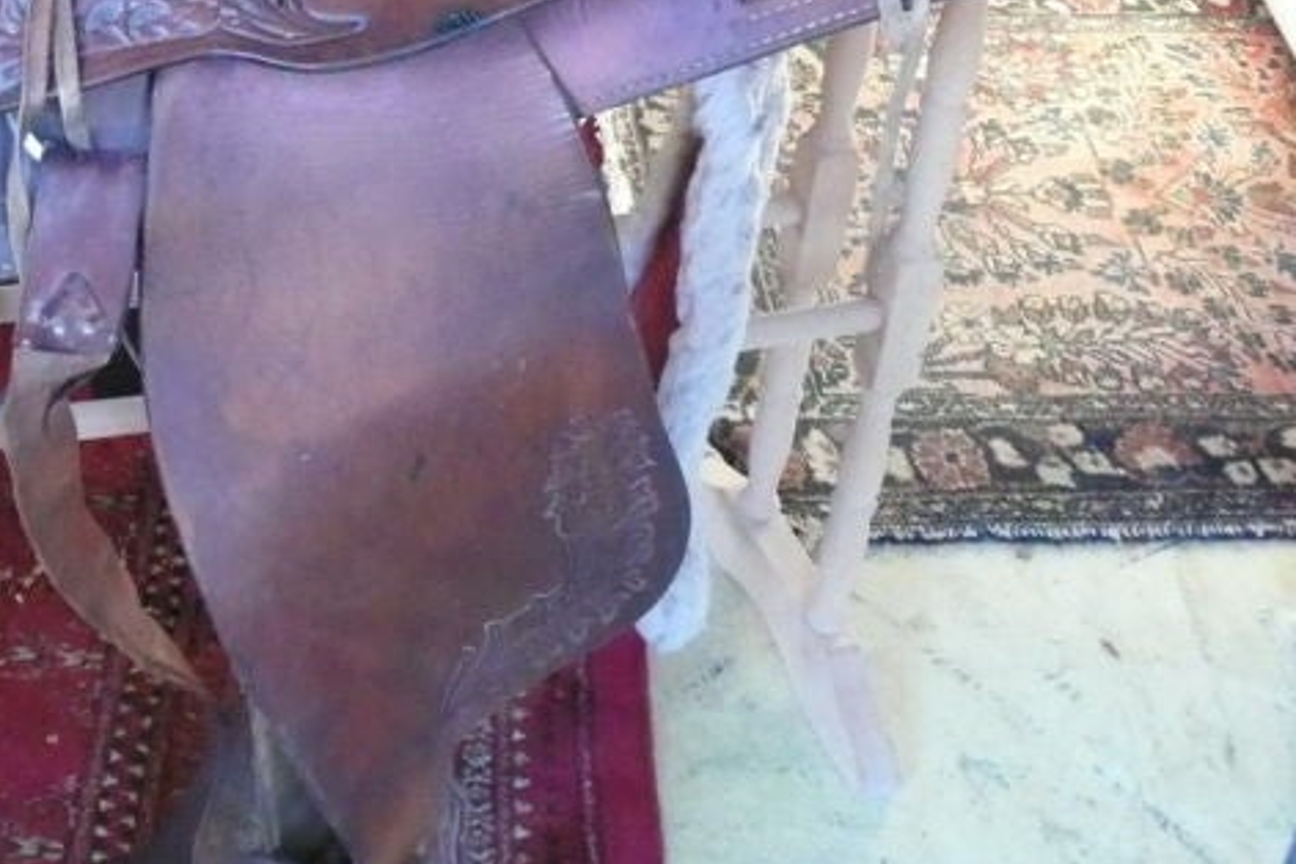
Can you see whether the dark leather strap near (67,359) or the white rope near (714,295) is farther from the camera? white rope
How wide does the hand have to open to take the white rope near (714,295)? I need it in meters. 0.04
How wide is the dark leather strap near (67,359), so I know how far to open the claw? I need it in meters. 0.04
